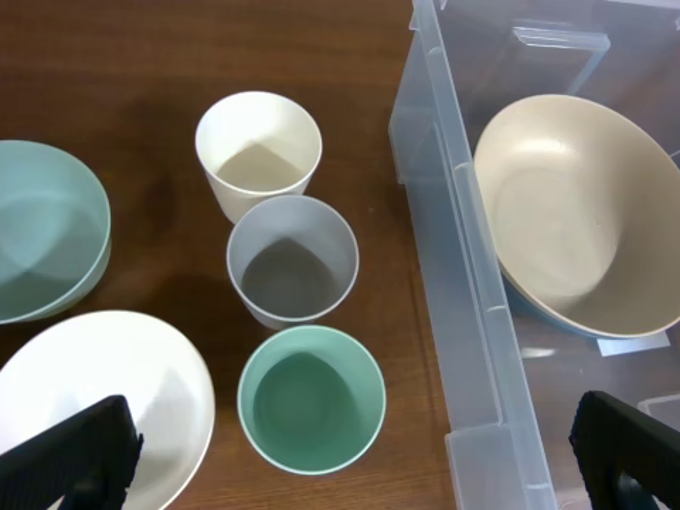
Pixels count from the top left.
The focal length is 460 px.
- What is the distance between the camera and the teal bowl located at column 3, row 233 (cm)?
- 32.4cm from the camera.
- Does the camera see the white bowl located at column 97, row 354 at a greater distance than the white cup located at column 259, row 149? Answer yes or no.
- no
- Can you tell me whether the point at column 475, row 387 or the grey cup located at column 293, row 262 is closer to the camera?
- The point at column 475, row 387, it seems.
- If I'm looking through this camera, how far away is the point at column 622, row 259 (cm)?
- Depth: 38.3cm.
